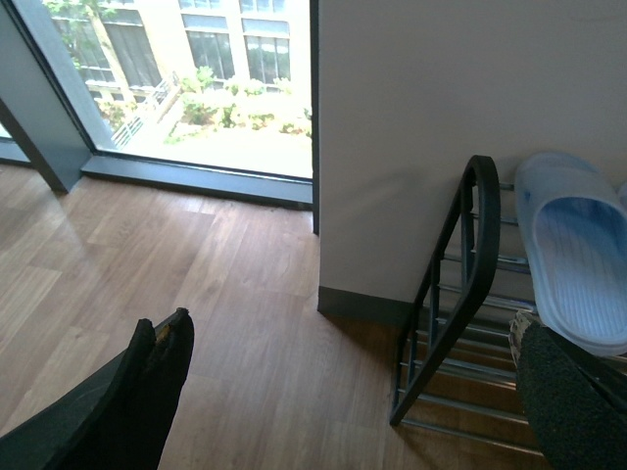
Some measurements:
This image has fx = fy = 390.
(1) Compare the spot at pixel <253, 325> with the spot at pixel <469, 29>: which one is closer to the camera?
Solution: spot at pixel <469, 29>
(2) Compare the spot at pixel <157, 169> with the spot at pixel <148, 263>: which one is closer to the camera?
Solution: spot at pixel <148, 263>
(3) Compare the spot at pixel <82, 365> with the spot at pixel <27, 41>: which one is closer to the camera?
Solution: spot at pixel <82, 365>
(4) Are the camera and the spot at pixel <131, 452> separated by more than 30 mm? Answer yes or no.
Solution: yes
